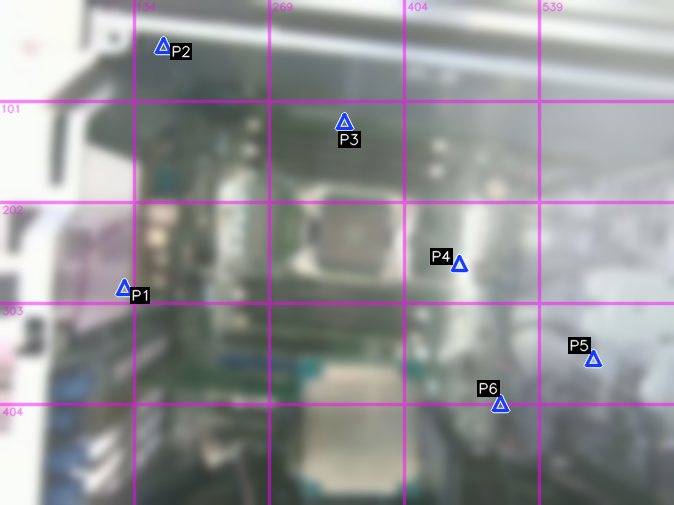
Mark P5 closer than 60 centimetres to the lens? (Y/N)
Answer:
Y
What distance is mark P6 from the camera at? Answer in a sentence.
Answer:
Looking through the camera, mark P6 is about 36.2 centimetres away.
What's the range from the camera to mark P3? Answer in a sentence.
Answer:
In camera coordinates, mark P3 has a depth of 34.7 centimetres.
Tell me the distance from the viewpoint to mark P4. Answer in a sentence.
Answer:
The depth at mark P4 is 35.5 centimetres.
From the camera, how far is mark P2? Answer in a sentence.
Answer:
The distance from the camera to mark P2 is 22.1 centimetres.
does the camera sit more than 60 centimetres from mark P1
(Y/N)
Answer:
N
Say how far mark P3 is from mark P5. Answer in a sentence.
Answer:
Mark P5 lies at a distance from mark P3 of about 28.5 centimetres.
